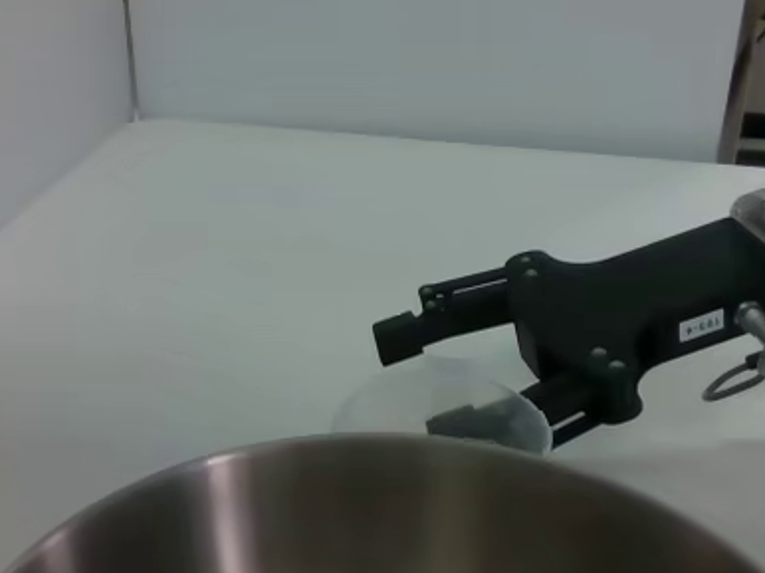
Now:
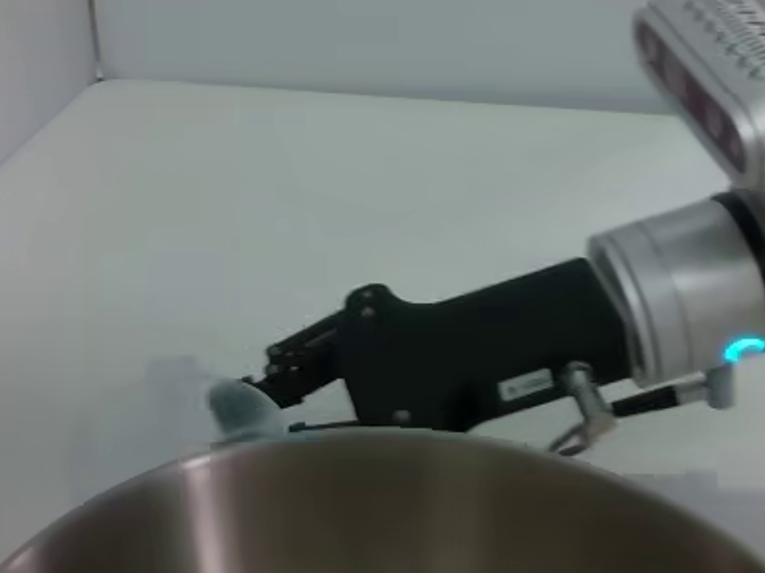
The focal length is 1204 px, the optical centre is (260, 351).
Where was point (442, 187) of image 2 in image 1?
[460, 225]
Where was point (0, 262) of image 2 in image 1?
[34, 287]
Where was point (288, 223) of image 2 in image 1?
[310, 255]
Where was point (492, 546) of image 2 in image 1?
[497, 547]
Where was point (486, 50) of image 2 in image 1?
[505, 97]
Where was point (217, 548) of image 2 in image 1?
[236, 542]
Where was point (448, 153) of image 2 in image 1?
[467, 194]
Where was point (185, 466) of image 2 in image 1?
[209, 463]
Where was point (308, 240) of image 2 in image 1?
[329, 272]
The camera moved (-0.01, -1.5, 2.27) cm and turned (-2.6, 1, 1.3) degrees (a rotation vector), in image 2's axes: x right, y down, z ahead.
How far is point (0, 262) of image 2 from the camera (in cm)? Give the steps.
Match in image 1: (34, 287)
Lens distortion: small
Without the rotation = (34, 287) rotated by (2.6, -1, -1.3) degrees = (9, 237)
Disparity in y = 237 - 262 = -25 px
Pixels from centre = 237 - 351 = -114 px
Depth = (focal length * move down - pixels from centre * move ahead) / disparity = (1204 * (-1.5) - (-114) * 2.27) / (-25) = (-1806 - (-258.78)) / (-25) = -1547.22 / (-25) = 61.9 cm
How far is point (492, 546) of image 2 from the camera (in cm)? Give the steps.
Match in image 1: (497, 547)
Lens distortion: small
Without the rotation = (497, 547) rotated by (2.6, -1, -1.3) degrees = (478, 486)
Disparity in y = 486 - 546 = -60 px
Pixels from centre = 486 - 351 = 135 px
Depth = (focal length * move down - pixels from centre * move ahead) / disparity = (1204 * (-1.5) - 135 * 2.27) / (-60) = (-1806 - 306.45) / (-60) = -2112.45 / (-60) = 35.2 cm
